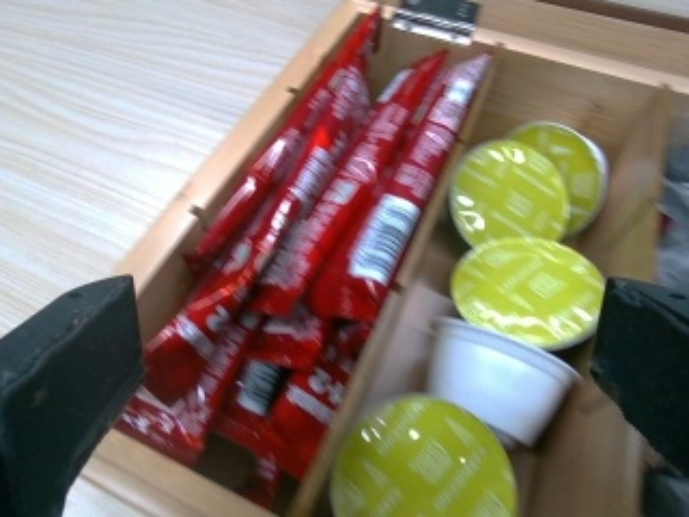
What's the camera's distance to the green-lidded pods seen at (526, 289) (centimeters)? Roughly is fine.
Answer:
About 17 centimeters
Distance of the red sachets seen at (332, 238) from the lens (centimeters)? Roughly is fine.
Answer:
About 15 centimeters
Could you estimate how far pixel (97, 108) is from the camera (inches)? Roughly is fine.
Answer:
About 11 inches
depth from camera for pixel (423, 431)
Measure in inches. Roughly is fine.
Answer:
About 5 inches
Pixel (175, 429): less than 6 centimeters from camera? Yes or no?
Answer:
No
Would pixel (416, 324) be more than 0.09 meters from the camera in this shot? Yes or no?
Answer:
Yes
